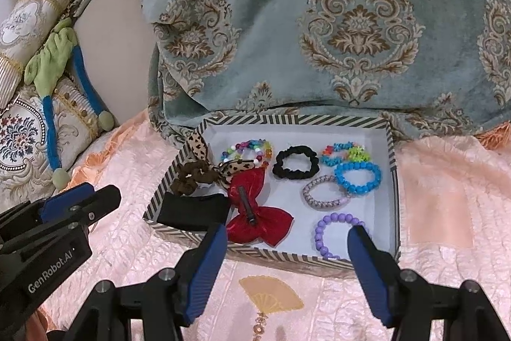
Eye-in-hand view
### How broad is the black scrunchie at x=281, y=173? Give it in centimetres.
A gripper closing on the black scrunchie at x=281, y=173 needs an opening of about 6.4 centimetres.

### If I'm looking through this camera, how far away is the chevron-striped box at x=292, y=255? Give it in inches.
In camera coordinates, the chevron-striped box at x=292, y=255 has a depth of 8.7 inches.

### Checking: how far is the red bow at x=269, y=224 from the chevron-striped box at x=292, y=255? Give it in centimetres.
The real-world distance between the red bow at x=269, y=224 and the chevron-striped box at x=292, y=255 is approximately 6.2 centimetres.

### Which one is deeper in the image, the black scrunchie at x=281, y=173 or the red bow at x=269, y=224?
Of the red bow at x=269, y=224 and the black scrunchie at x=281, y=173, the more distant from the viewpoint is the black scrunchie.

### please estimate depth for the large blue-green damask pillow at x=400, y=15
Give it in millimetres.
The range from the camera to the large blue-green damask pillow at x=400, y=15 is 285 millimetres.

